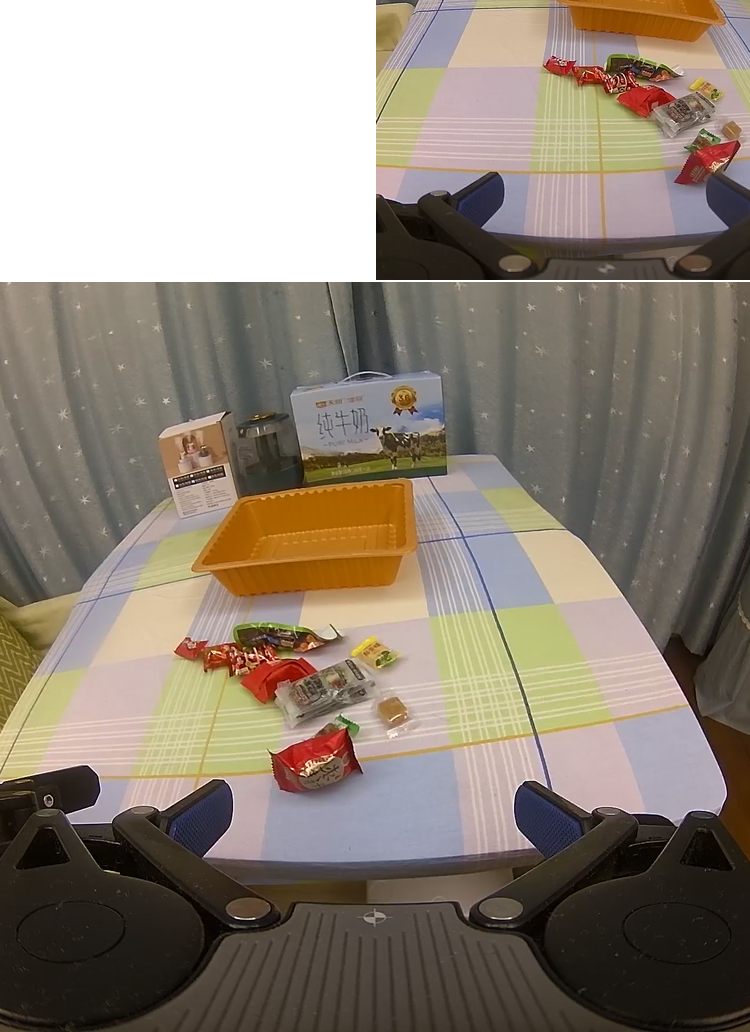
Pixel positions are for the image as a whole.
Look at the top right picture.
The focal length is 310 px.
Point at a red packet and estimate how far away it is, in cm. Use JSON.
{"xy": [709, 163], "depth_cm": 30.0}
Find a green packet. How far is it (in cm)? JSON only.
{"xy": [641, 66], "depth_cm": 42.5}
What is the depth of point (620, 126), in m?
0.378
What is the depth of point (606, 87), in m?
0.405
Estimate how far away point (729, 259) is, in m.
0.060
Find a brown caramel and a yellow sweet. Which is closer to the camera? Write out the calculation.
Brown caramel: pixel (731, 130), depth ≈ 37.4 cm
Yellow sweet: pixel (706, 89), depth ≈ 42.6 cm
Compare the depths: 37.4 < 42.6
Closer to the camera: brown caramel
